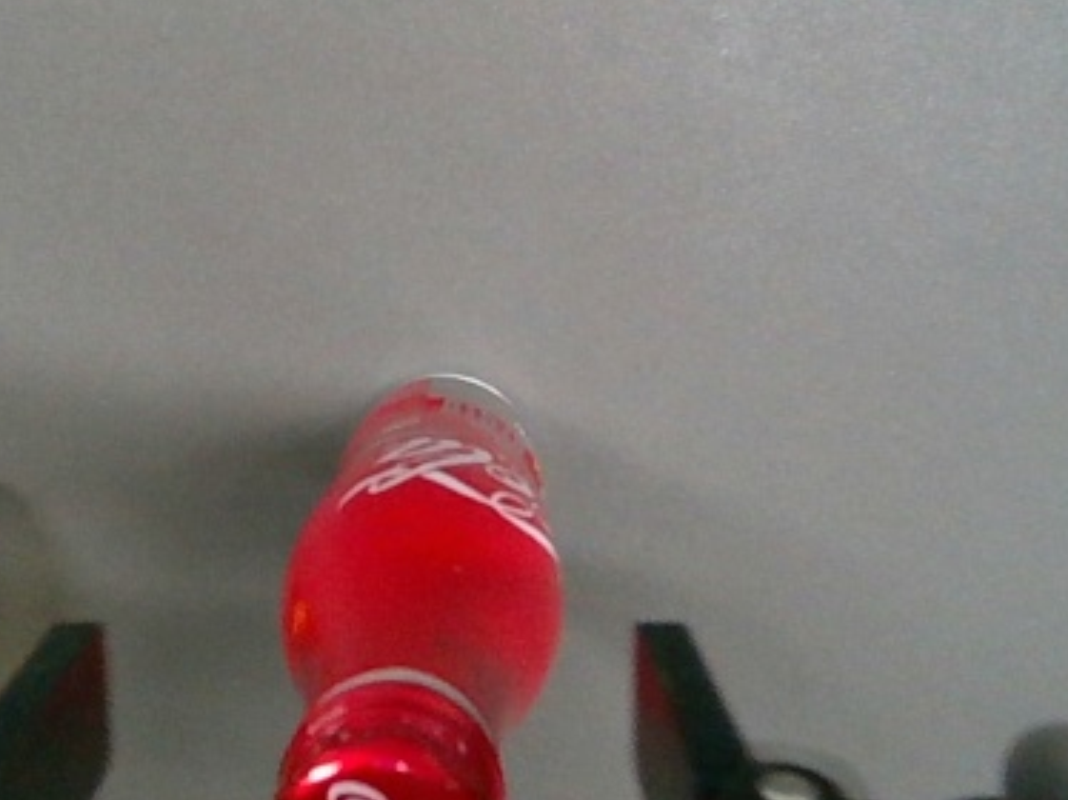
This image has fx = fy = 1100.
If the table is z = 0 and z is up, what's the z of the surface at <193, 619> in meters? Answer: 0.000 meters.
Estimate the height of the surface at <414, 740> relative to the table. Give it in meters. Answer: 0.182 meters.
